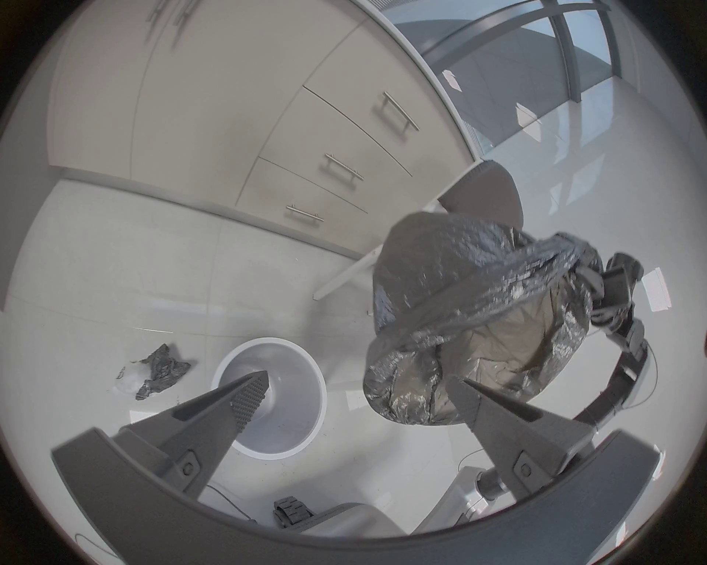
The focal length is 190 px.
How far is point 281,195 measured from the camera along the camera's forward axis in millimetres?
578

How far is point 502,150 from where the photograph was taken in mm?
974

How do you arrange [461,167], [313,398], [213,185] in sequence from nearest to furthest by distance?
[313,398] < [213,185] < [461,167]

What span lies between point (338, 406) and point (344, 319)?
1.220 ft

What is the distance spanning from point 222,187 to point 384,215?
0.61 meters

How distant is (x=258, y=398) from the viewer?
0.276ft

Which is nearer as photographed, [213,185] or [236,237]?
[213,185]

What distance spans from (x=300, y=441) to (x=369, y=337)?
65.3 cm

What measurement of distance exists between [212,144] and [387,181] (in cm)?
55.1

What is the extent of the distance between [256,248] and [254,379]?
72.5 cm

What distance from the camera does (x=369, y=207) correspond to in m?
0.71

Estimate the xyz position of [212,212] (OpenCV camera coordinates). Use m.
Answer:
(-0.541, -0.271, 0.609)

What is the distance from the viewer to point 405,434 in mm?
770

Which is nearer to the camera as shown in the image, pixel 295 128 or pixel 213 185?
pixel 295 128

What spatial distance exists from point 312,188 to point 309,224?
6.77 inches

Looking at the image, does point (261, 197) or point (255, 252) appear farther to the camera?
point (255, 252)

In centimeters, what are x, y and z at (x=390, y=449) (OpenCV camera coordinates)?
(17.0, 75.1, 67.0)

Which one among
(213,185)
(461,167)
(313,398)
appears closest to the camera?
(313,398)

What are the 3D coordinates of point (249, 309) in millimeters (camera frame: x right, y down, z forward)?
(-343, 90, 582)

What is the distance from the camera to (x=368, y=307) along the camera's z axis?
3.326 feet

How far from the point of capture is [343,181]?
58.0 centimetres

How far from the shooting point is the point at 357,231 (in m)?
0.83

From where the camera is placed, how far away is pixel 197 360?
0.40 metres
